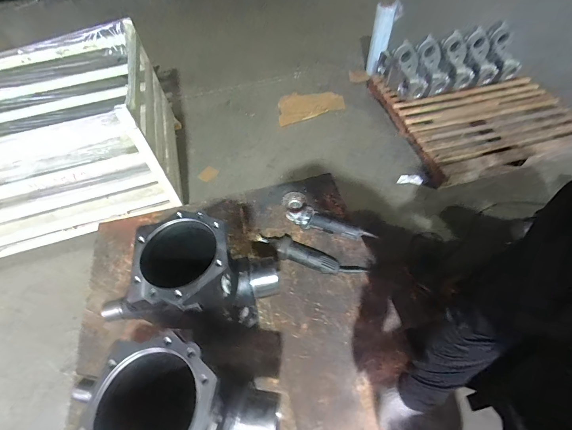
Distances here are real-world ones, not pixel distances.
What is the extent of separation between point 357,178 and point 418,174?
354 mm

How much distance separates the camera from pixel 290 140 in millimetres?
2049

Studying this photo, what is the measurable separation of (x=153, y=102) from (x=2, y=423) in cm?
167.0

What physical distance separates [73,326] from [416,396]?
1536mm

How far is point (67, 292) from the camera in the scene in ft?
4.834

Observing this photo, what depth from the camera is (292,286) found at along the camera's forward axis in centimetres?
90.6

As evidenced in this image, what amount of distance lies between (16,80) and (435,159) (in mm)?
2635

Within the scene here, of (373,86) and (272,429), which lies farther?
(373,86)

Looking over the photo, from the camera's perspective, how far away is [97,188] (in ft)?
4.899

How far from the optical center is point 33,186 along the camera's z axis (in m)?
1.379

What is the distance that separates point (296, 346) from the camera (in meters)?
0.811

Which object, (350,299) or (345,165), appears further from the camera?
(345,165)

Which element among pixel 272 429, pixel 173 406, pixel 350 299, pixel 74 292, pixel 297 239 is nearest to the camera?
pixel 173 406

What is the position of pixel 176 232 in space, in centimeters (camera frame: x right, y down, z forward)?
(-22.7, 3.6, 59.2)

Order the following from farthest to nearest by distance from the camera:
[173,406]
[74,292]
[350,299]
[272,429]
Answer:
[74,292] → [350,299] → [272,429] → [173,406]

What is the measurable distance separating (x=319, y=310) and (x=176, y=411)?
0.487 m

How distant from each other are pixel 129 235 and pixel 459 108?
2.014 meters

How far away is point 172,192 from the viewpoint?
1539 mm

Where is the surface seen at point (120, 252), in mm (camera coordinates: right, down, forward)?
(-590, 133, 1016)

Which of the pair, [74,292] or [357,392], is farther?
[74,292]

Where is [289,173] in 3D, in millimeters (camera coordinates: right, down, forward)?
(24, -265, 1825)

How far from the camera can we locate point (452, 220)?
152.7cm

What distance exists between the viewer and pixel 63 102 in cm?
201.8
